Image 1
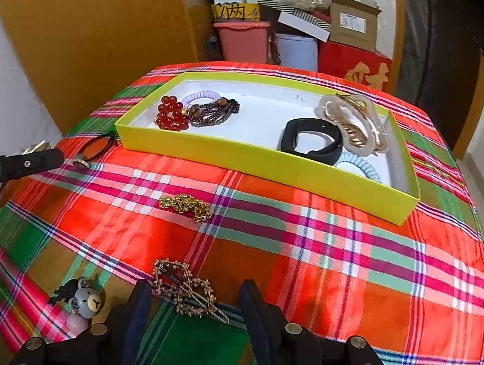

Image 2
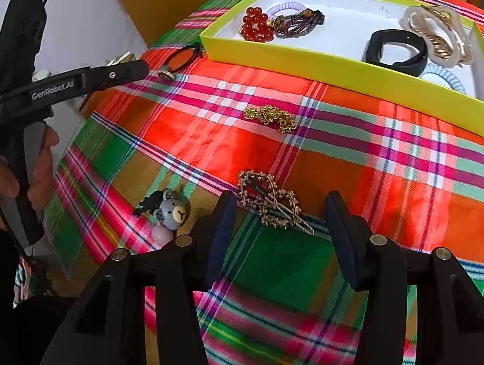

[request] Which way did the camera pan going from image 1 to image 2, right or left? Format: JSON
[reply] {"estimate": "left"}
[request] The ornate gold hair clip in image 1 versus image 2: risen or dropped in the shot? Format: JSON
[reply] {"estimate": "dropped"}
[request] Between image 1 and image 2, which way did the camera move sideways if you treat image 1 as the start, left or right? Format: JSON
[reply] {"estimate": "left"}
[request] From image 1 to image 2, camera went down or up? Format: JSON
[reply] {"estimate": "down"}
